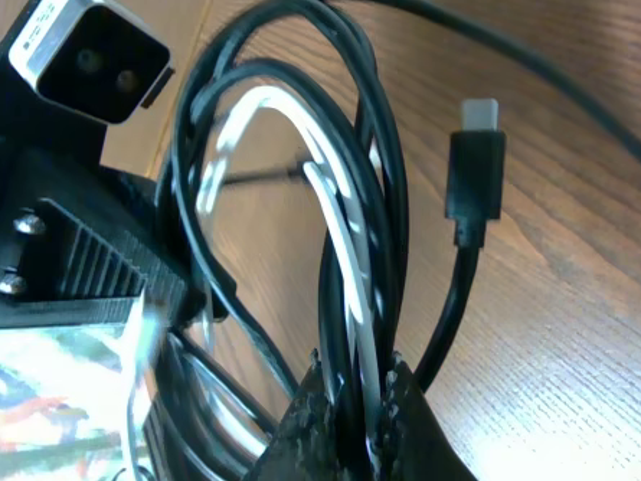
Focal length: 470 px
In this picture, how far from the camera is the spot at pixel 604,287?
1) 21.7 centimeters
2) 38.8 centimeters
1
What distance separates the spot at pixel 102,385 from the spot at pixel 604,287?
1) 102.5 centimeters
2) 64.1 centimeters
1
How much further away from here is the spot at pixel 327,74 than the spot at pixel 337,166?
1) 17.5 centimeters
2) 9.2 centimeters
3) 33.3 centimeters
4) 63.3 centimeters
3
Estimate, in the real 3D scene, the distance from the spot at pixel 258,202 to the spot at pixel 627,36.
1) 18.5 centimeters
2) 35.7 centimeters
2
